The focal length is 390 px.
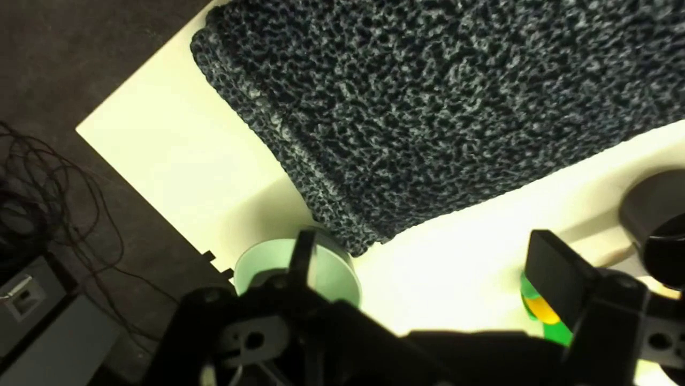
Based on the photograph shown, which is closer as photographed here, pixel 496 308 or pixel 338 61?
pixel 338 61

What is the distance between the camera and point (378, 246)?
560 mm

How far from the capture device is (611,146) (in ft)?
1.30

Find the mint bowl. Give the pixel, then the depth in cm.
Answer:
[335,274], 51.6 cm

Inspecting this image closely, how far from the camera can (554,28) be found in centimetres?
34.2

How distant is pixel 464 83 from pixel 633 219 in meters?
0.26

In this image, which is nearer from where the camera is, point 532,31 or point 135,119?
point 532,31

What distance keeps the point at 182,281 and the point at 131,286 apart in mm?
298

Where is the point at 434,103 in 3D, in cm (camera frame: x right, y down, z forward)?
(9.0, -8.8, 38.7)

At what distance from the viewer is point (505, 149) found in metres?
0.41

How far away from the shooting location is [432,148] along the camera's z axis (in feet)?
1.36

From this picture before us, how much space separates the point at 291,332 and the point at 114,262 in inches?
86.58

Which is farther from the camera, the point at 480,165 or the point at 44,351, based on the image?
the point at 44,351

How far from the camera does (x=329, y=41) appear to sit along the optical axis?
37.3 centimetres

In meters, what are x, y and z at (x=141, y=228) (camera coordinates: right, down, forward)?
(-0.937, 0.163, 1.816)

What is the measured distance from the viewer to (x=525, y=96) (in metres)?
0.38

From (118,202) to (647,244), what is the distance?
187.6 cm

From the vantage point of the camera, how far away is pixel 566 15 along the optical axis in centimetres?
33.5

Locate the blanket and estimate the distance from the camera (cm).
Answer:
(428, 106), 39.0 cm
